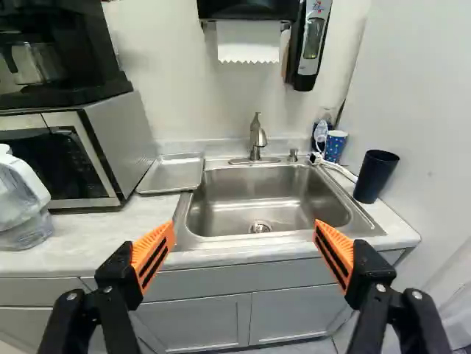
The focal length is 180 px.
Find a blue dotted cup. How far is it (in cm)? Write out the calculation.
Position in the image: (335, 146)
Endpoints: (329, 161), (339, 131)
Span in the image = √((339 - 329)² + (161 - 131)²) = 32 px
Physical span ≈ 13.9 cm
Distance = focal length · physical span / span in the image = 180 · 13.9 / 32 = 78.2 cm
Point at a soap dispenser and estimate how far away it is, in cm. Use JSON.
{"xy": [312, 44], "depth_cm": 64.0}
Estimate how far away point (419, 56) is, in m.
0.465
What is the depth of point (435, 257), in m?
0.453
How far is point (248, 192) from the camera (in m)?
0.892
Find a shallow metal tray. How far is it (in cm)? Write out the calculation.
Position in the image: (172, 175)
Endpoints: (146, 175), (202, 171)
Span in the image = √((202 - 146)² + (175 - 171)²) = 56 px
Physical span ≈ 23.7 cm
Distance = focal length · physical span / span in the image = 180 · 23.7 / 56 = 76.2 cm
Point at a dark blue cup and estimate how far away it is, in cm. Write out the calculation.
Position in the image: (375, 175)
Endpoints: (360, 201), (385, 151)
Span in the image = √((385 - 360)² + (201 - 151)²) = 56 px
Physical span ≈ 18.1 cm
Distance = focal length · physical span / span in the image = 180 · 18.1 / 56 = 58.2 cm
